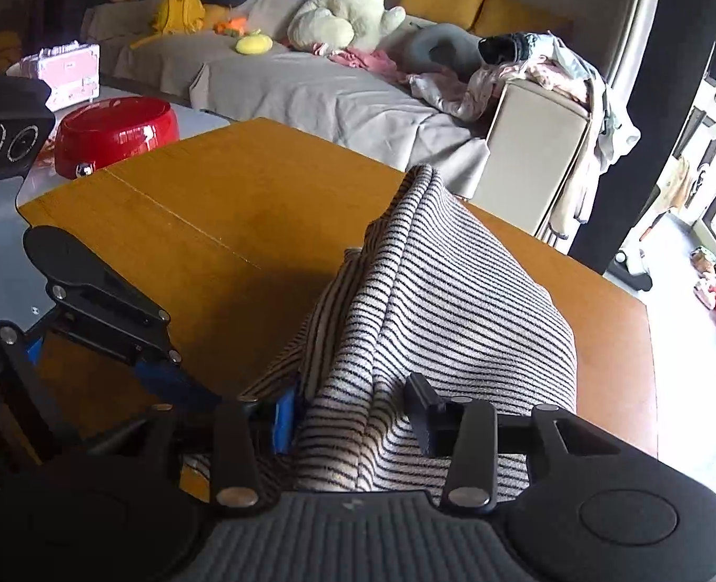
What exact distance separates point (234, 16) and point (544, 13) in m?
1.55

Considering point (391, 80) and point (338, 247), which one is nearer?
point (338, 247)

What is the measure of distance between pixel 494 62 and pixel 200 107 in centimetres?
107.4

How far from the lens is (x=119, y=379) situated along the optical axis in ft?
0.62

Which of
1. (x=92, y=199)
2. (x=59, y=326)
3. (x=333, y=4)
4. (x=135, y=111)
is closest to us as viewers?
(x=59, y=326)

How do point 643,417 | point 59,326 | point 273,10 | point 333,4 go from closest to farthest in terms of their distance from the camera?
point 59,326 → point 643,417 → point 333,4 → point 273,10

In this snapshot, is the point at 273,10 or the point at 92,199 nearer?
the point at 92,199

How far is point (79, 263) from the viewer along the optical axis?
0.15 m

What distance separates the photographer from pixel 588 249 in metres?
1.39

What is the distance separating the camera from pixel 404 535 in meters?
0.05

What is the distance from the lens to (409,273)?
0.17 metres

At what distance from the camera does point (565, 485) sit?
5.3cm

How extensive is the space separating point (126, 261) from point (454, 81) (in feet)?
4.16

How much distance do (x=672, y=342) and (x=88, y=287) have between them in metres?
1.87

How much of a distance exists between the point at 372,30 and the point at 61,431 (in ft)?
5.53

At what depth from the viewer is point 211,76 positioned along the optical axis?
4.110 ft

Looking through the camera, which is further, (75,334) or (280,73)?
(280,73)

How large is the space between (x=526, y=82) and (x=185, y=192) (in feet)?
2.95

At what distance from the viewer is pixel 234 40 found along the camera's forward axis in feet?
4.74

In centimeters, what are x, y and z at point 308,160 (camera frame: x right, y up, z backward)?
(-5.9, 15.5, -44.4)

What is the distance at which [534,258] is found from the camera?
1.271 ft

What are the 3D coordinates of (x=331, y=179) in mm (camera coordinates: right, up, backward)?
(-29, 122, -417)

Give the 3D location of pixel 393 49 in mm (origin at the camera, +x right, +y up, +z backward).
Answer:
(150, 995, -1388)
